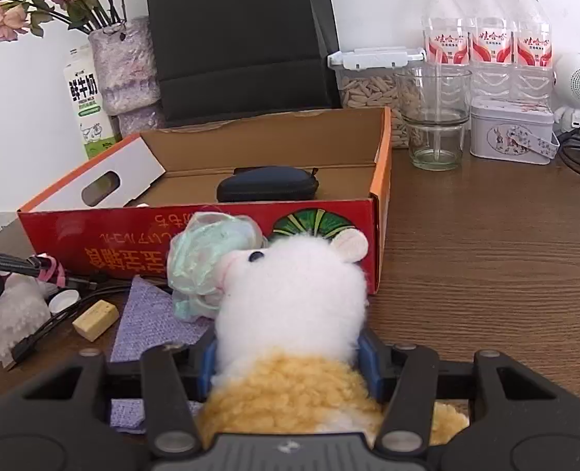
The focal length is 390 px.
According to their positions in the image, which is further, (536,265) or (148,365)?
(536,265)

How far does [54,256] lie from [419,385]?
349mm

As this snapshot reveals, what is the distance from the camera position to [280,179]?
26.7cm

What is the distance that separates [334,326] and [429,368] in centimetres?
3.7

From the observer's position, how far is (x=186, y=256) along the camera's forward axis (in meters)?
0.205

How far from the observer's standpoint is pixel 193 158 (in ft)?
1.578

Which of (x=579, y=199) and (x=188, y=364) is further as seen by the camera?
(x=579, y=199)

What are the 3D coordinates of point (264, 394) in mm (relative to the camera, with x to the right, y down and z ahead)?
(-6, 38, 87)

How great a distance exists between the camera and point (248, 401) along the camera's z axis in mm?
84

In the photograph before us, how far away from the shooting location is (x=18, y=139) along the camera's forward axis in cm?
83.7

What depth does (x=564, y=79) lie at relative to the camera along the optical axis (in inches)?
15.12

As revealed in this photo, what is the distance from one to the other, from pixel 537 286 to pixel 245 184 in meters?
0.215

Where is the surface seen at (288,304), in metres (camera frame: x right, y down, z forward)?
(0.000, 0.021, 0.116)

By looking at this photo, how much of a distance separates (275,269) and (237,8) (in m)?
0.434

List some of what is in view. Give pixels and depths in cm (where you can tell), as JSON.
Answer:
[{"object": "glass", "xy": [436, 122]}, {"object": "crumpled green-white bag", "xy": [206, 262]}, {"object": "tin", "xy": [509, 133], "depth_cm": 38.2}, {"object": "black paper bag", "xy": [236, 24], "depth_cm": 44.3}]

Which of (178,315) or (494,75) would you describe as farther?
(494,75)

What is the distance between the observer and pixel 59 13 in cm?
51.4

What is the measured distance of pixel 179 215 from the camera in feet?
0.802
